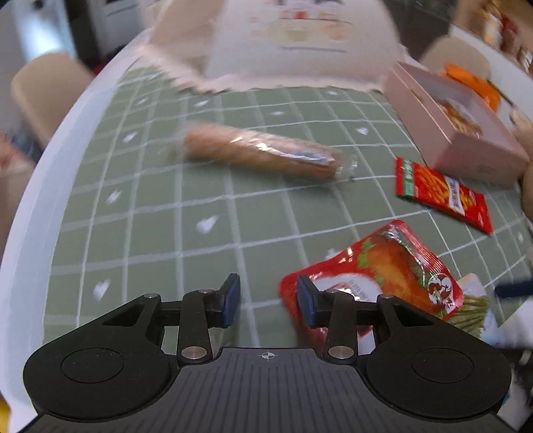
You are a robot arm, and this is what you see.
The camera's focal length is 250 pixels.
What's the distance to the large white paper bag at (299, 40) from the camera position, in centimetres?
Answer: Roughly 32.4 centimetres
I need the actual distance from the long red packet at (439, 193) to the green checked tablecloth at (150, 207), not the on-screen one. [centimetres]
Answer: Roughly 29.8 centimetres
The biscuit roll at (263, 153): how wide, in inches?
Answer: Roughly 1.5 inches
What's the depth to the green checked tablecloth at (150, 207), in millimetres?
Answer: Roughly 216 millimetres
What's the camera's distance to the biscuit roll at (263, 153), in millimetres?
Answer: Roughly 221 millimetres
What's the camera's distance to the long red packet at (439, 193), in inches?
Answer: Roughly 8.7 inches
